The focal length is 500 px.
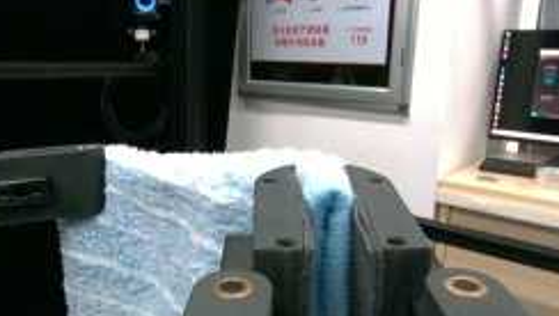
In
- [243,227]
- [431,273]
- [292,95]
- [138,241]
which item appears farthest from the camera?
[292,95]

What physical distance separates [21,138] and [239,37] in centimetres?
77.0

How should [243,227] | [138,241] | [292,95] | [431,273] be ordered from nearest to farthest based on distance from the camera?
[431,273] → [243,227] → [138,241] → [292,95]

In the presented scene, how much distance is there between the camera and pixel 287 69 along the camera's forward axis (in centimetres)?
163.1

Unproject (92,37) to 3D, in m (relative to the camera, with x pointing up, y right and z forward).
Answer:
(0.334, -0.520, 1.390)

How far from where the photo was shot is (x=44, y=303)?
155.8 centimetres

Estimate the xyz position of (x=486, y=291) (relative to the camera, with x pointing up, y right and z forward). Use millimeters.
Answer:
(-18, 28, 67)

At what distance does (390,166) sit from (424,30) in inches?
15.24

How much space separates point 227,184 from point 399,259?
2.99 inches

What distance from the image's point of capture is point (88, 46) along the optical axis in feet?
4.545

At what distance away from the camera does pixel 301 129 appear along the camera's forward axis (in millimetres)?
1640

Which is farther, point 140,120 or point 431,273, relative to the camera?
point 140,120

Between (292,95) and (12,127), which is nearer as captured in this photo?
(12,127)

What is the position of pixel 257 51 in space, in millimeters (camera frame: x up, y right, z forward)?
(358, -74, 1693)

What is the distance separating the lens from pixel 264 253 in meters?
0.075

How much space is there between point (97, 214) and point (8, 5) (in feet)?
4.079

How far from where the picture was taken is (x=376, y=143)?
4.862 ft

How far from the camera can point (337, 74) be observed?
59.82 inches

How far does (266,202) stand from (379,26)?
1408mm

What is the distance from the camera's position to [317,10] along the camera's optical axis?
5.025 ft

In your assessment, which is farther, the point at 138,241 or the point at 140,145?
the point at 140,145

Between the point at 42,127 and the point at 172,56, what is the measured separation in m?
0.424

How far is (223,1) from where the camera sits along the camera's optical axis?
1453 mm
